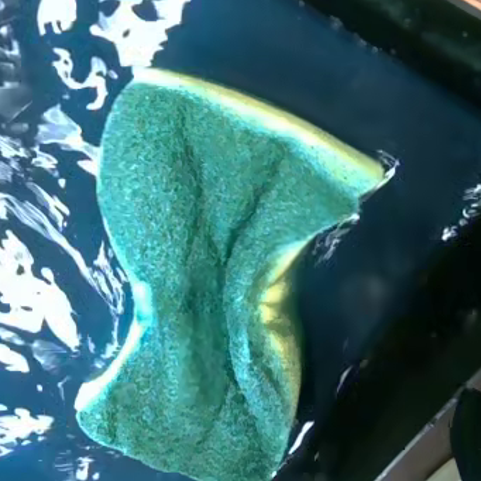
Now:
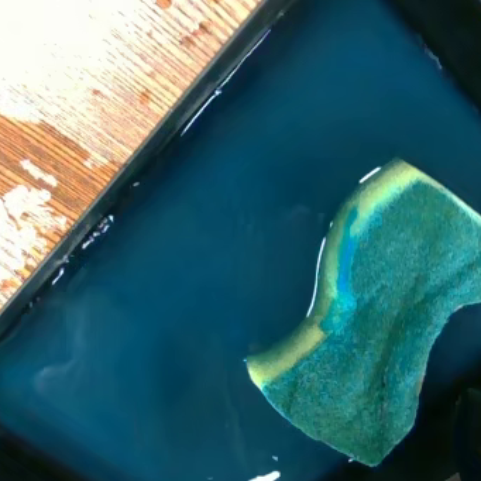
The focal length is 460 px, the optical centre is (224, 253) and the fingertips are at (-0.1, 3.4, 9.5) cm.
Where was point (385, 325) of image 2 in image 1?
[169, 302]
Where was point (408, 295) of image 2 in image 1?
[189, 252]
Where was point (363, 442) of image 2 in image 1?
[231, 465]
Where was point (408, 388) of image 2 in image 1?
[249, 382]
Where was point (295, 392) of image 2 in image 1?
[116, 413]
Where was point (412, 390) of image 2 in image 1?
[261, 383]
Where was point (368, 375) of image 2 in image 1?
[184, 376]
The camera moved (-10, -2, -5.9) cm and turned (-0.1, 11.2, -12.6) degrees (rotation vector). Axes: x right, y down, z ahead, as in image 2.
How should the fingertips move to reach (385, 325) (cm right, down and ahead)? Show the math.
In image 1: (169, 302)
Lens distortion: small
With the camera's turn undone = (169, 302) rotated by (0.1, -11.2, 12.6) degrees = (65, 279)
Parallax in x = 65 - 385 = -320 px
Pixels from centre = 65 - 224 = -159 px
Depth = (focal length * move right - pixels from centre * move ahead) / parallax = (460 * (-10) - (-159) * (-5.9)) / (-320) = (-4600 - 938.1) / (-320) = -5538.1 / (-320) = 17.3 cm
Right of the camera = (x - centre x) * depth / focal length = (385 - 224) * 17.3 / 460 = 6.1 cm
Down from the camera = (y - centre y) * depth / focal length = (325 - 253) * 17.3 / 460 = 2.7 cm
From the fingertips = (right, down, depth) - fingertips = (6.1, 2.7, 17.3) - (-0.1, 3.4, 9.5) = (6.2, -0.7, 7.8) cm
Between the fingers? no
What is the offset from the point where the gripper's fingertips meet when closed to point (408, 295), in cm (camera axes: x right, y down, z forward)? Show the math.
In image 1: (189, 252)
Lens distortion: small
With the camera's turn undone = (189, 252) rotated by (0.1, -11.2, 12.6) degrees = (98, 233)
Parallax in x = 98 - 408 = -310 px
Pixels from centre = 98 - 224 = -126 px
Depth = (focal length * move right - pixels from centre * move ahead) / parallax = (460 * (-10) - (-126) * (-5.9)) / (-310) = (-4600 - 743.4) / (-310) = -5343.4 / (-310) = 17.2 cm
Right of the camera = (x - centre x) * depth / focal length = (408 - 224) * 17.2 / 460 = 6.9 cm
Down from the camera = (y - centre y) * depth / focal length = (295 - 253) * 17.2 / 460 = 1.6 cm
From the fingertips = (right, down, depth) - fingertips = (6.9, 1.6, 17.2) - (-0.1, 3.4, 9.5) = (7.0, -1.8, 7.7) cm
Between the fingers? no
